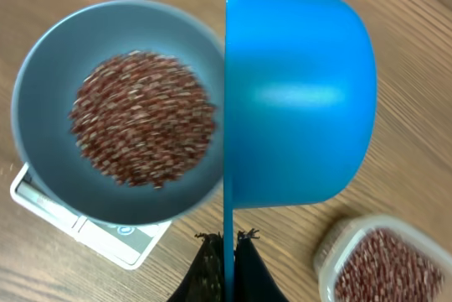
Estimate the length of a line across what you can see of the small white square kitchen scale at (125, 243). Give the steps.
Real span ≈ 15.2 cm
Edges: (10, 190), (153, 247)
Span in the image = √((153 − 10)² + (247 − 190)²) = 154 px
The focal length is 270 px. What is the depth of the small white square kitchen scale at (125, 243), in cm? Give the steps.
Distance from the camera = focal length × real span / span in the image = 270 × 15.2 / 154 = 26.6 cm
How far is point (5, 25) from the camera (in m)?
0.277
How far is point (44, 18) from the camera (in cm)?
28.2
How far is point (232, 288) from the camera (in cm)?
6.2
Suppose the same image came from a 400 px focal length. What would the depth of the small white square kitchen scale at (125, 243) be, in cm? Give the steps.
Distance from the camera = focal length × real span / span in the image = 400 × 15.2 / 154 = 39.5 cm
